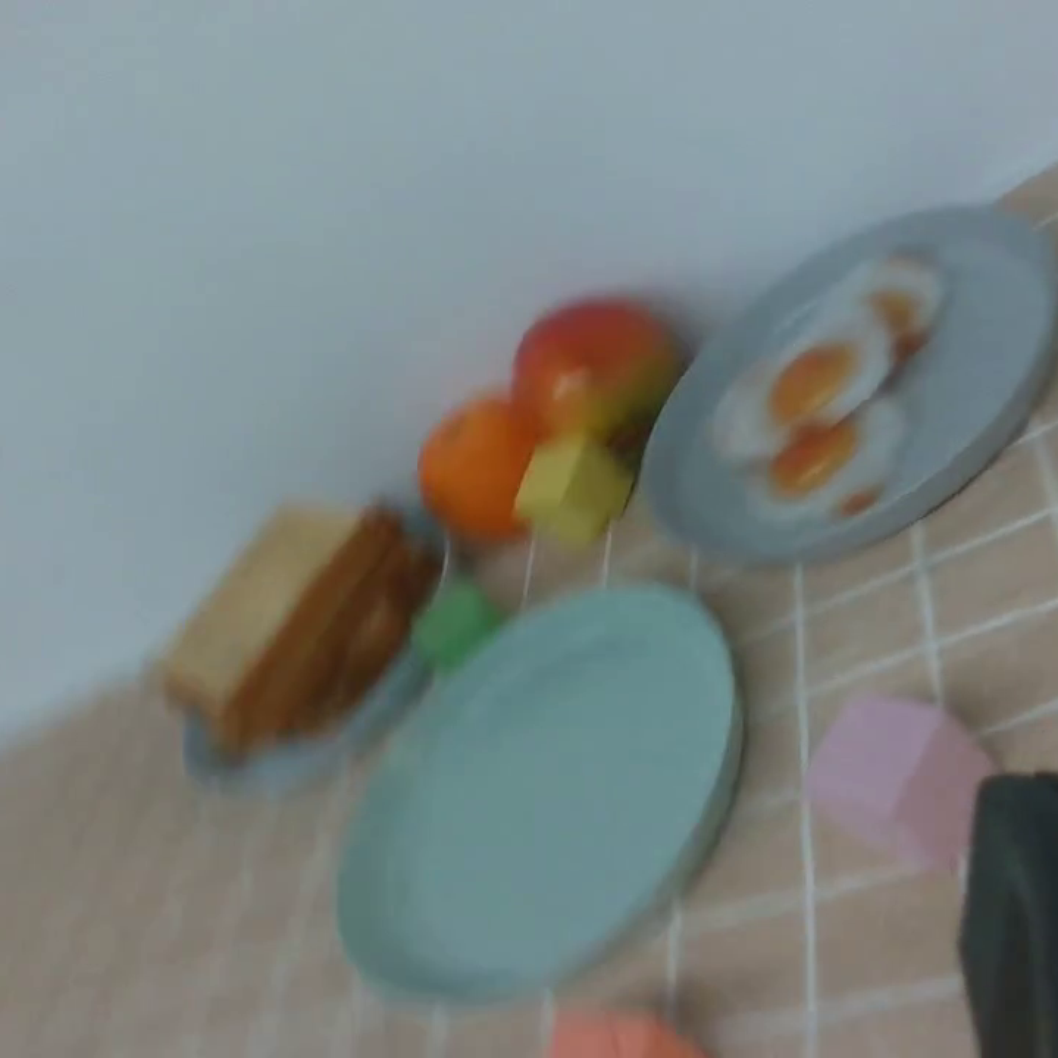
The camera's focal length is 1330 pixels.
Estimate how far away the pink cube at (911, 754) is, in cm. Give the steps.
Real size ≈ 4.5 cm
Edges: (870, 842), (935, 707)
Size in the image = √((935 − 870)² + (842 − 707)²) = 150 px
Distance = focal length × real size / size in the image = 1330 × 4.5 / 150 = 39.9 cm
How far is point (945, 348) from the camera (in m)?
0.522
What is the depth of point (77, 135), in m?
0.610
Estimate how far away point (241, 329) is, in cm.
68.7
